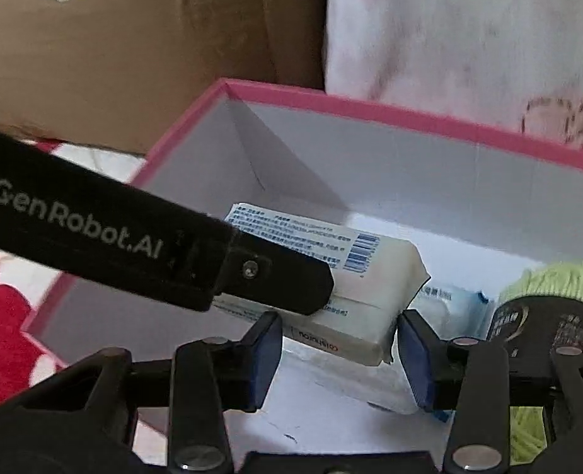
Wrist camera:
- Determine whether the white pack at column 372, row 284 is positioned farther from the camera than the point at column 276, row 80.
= no
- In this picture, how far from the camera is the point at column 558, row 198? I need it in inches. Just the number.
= 8.8
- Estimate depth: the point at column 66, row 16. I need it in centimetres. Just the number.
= 33.0
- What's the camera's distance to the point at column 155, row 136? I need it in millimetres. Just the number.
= 368
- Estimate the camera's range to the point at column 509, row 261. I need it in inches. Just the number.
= 10.9
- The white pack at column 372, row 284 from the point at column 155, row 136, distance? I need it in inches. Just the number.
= 11.6
